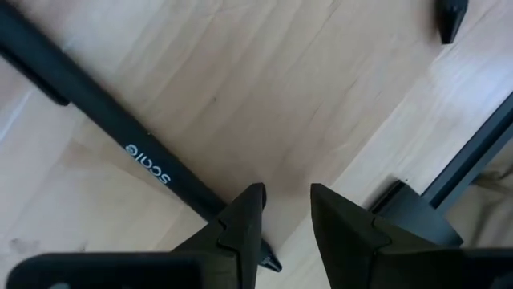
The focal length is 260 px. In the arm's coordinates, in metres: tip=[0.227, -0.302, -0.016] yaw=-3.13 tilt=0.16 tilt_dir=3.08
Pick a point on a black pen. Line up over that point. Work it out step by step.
Black pen: at (120, 140)
Where the gripper would land: (282, 192)
Error right in the image ≈ -0.058 m
Error up in the image ≈ 0.028 m
Image right, in the arm's axes = (cos(yaw), sin(yaw)) = (cos(-3.13), sin(-3.13)) = (-1.000, -0.012)
Image up, in the arm's axes = (-sin(yaw), cos(yaw)) = (0.012, -1.000)
Move = error right × image right + error up × image up = -0.058 × (-1.000, -0.012) + 0.028 × (0.012, -1.000) = (0.058, -0.027) m
New position = tip + move = (0.227, -0.302) + (0.058, -0.027) = (0.285, -0.329) m
Distance to move = √(0.058² + (-0.027)²) = 0.064 m
Lined up before moving (within 0.02 m)? 0.064 ≥ 0.02, so no
